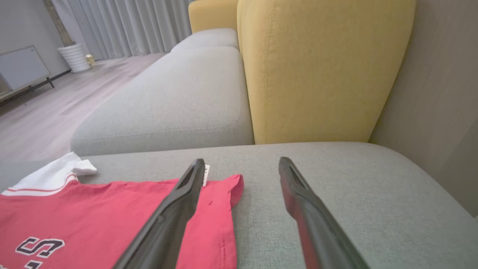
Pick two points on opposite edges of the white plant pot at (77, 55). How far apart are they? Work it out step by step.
Physical span ≈ 26.7 cm
Edges: (67, 61), (84, 53)
Apparent span = √((84 - 67)² + (61 - 53)²) = 19 px
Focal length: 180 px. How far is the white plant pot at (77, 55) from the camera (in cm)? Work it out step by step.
Distance from the camera = focal length · physical span / apparent span = 180 · 26.7 / 19 = 252.9 cm
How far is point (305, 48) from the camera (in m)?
0.337
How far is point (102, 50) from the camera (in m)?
3.229
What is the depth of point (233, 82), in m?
0.746
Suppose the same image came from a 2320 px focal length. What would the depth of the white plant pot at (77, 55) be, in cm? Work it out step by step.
Distance from the camera = focal length · physical span / apparent span = 2320 · 26.7 / 19 = 3260.2 cm
